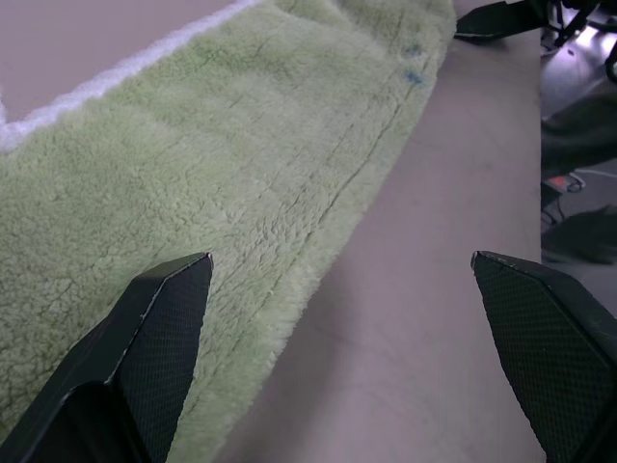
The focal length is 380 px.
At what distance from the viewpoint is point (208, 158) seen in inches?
4.90

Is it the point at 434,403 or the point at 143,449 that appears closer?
the point at 143,449

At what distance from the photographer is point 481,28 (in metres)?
0.257

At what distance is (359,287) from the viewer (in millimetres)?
138

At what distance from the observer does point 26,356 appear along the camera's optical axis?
0.080 metres

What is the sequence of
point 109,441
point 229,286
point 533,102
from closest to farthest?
1. point 109,441
2. point 229,286
3. point 533,102

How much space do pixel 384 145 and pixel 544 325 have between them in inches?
4.31

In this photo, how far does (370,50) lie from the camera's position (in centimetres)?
19.2

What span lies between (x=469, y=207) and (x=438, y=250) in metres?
0.034

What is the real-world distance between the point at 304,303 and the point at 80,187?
73 millimetres

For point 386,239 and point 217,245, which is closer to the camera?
point 217,245

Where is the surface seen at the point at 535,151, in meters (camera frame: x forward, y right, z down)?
(0.215, 0.129, -0.046)

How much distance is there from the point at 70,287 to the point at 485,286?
102mm

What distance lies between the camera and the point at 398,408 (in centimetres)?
12.3

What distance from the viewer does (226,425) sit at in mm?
98

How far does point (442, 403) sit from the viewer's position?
0.128m

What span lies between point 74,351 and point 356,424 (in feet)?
0.285

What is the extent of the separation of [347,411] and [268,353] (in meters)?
0.032

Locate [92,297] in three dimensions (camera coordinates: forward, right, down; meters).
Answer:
(0.091, -0.052, 0.016)

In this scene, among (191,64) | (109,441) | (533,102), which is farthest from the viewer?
(533,102)

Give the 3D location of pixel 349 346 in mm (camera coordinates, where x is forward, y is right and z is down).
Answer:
(128, 14, 38)

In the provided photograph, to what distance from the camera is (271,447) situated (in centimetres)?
10.4
